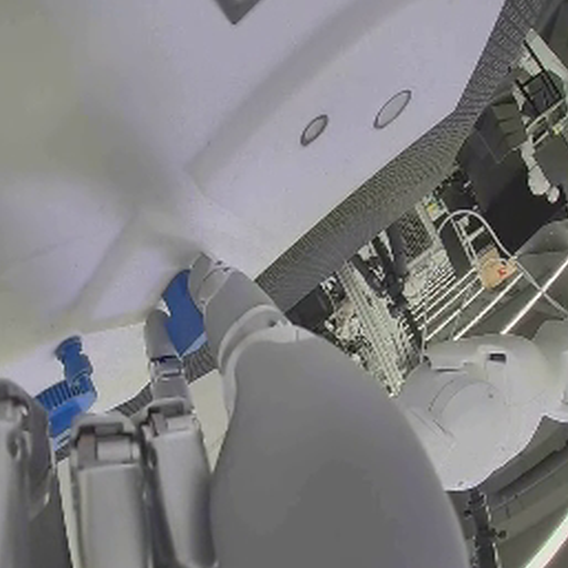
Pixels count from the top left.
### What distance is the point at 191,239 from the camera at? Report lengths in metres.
0.126m.

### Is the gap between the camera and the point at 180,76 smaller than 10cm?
Yes

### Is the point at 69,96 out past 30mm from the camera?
Yes

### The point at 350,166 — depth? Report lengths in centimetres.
About 17.8cm.

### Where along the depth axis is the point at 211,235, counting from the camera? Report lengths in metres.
It's roughly 0.136m from the lens.

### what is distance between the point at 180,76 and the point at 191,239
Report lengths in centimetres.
Roughly 6.9cm in a straight line.

